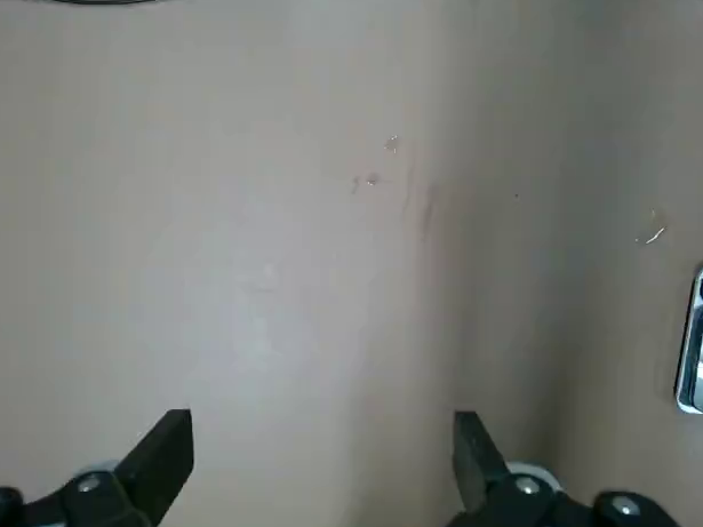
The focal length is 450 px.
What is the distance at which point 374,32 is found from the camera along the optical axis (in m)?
0.570

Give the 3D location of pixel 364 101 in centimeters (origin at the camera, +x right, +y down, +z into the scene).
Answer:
(1.6, -21.1, 58.0)

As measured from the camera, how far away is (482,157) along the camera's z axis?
585 mm

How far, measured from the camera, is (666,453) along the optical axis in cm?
62.4

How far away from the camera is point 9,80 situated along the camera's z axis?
0.586 metres

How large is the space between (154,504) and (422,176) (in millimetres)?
529

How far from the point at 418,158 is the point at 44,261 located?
53.8 cm

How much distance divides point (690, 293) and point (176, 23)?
76.8 cm

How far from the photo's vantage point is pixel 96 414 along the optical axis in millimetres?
641

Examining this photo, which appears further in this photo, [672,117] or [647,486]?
[647,486]

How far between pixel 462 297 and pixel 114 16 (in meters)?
0.588

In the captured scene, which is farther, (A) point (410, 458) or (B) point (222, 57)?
(A) point (410, 458)

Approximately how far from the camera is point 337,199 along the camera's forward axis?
596 mm

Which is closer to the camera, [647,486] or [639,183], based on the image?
[639,183]

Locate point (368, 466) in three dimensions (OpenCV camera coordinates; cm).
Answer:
(2.5, 29.8, 64.0)

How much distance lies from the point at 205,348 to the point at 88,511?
565mm

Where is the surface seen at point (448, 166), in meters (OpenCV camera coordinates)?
(0.128, -0.128, 0.587)

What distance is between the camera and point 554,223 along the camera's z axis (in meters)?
0.593

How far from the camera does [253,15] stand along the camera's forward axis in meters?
0.571

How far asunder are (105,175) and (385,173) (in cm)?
37.9

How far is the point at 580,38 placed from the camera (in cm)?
56.4
